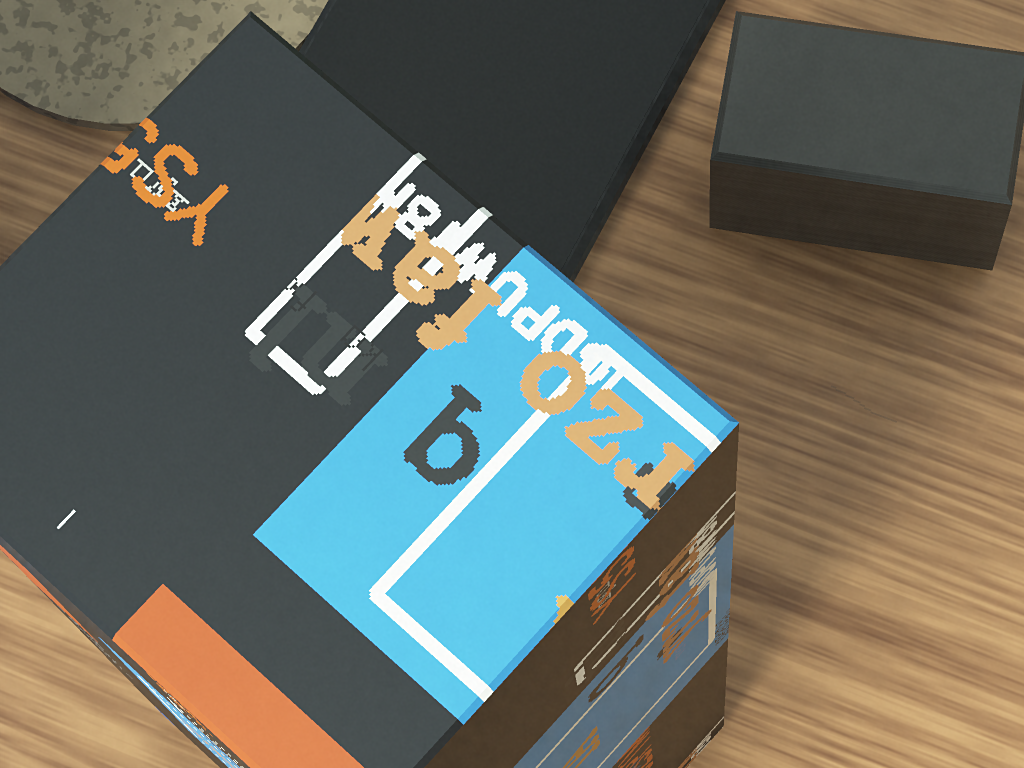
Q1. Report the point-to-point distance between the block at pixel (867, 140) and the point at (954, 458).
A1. 6.5 cm

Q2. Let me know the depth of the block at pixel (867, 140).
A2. 53.3 cm

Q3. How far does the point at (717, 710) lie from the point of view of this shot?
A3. 52.0 cm

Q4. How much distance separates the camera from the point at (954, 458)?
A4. 55.6 cm

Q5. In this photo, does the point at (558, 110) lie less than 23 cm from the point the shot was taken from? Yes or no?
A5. No

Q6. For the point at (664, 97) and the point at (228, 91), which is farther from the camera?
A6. The point at (664, 97)

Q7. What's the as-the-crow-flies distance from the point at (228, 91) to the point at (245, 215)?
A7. 1.6 cm

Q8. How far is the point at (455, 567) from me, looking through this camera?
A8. 34.3 cm

